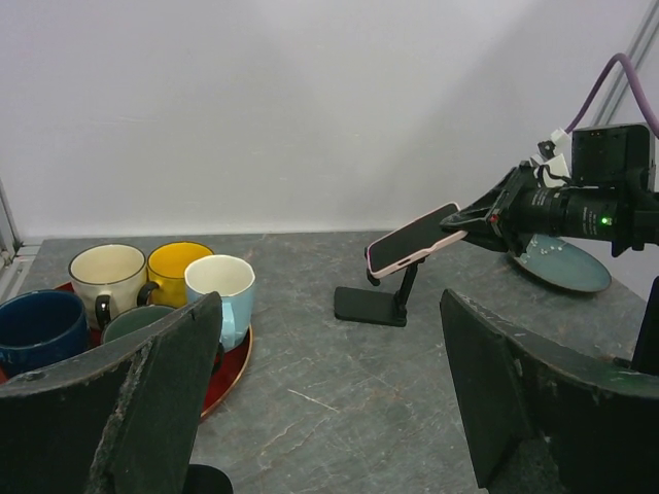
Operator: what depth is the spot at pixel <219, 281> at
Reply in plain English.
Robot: The spot at pixel <219, 281> lies at roughly 519 millimeters from the camera.
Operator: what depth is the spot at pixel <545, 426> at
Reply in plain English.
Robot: The spot at pixel <545, 426> lies at roughly 75 millimeters from the camera.
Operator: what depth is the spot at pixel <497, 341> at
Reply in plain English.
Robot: The spot at pixel <497, 341> lies at roughly 97 millimeters from the camera.
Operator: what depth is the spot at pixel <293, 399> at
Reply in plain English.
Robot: The spot at pixel <293, 399> lies at roughly 493 millimeters from the camera.
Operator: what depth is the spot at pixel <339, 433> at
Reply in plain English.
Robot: The spot at pixel <339, 433> lies at roughly 464 millimeters from the camera.
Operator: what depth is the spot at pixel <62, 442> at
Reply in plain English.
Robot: The spot at pixel <62, 442> lies at roughly 62 millimeters from the camera.
